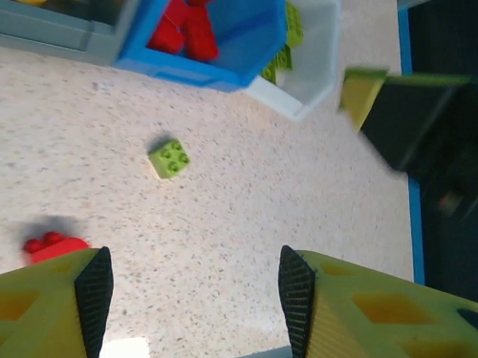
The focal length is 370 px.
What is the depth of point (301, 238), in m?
0.522
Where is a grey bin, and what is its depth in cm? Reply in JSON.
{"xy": [10, 17], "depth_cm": 27.6}
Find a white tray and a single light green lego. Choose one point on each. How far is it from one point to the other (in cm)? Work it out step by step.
White tray: at (315, 17), depth ≈ 52.8 cm
Single light green lego: at (170, 158), depth ≈ 38.7 cm
Gap across the image ≈ 27.6 cm
Depth gap = 52.8 - 38.7 = 14.1 cm
Straight-line distance = sqrt(gap across the image^2 + depth gap^2) = sqrt(27.6^2 + 14.1^2) = 31.0 cm
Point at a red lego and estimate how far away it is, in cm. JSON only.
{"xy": [55, 244], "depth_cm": 29.8}
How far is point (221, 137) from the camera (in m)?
0.458
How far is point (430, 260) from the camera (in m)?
0.736
